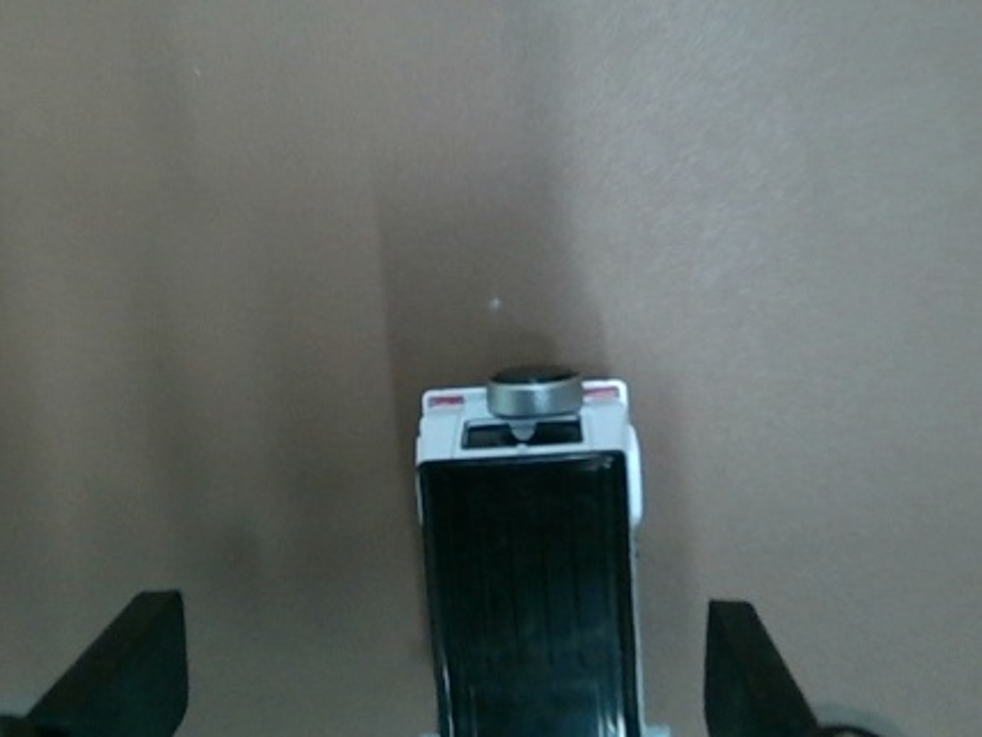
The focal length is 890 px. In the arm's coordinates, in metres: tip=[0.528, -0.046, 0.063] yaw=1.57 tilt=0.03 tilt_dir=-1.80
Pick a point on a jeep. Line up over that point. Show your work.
Jeep: pixel (533, 627)
Spot straight below the gripper: (461, 583)
Gap right in the image ≈ 0.014 m
Gap up in the image ≈ -0.010 m
Image right, in the arm's axes = (cos(yaw), sin(yaw)) = (cos(1.57), sin(1.57)) = (0.001, 1.000)
Image up, in the arm's axes = (-sin(yaw), cos(yaw)) = (-1.000, 0.001)
Move = gap right × image right + gap up × image up = 0.014 × (0.001, 1.000) + (-0.010) × (-1.000, 0.001) = (0.010, 0.014) m
Target = tip + move = (0.528, -0.046) + (0.010, 0.014) = (0.538, -0.032) m
Distance to move = √(0.010² + 0.014²) = 0.017 m
Lined up to begin with (within 0.02 m)? 0.017 < 0.02, so yes
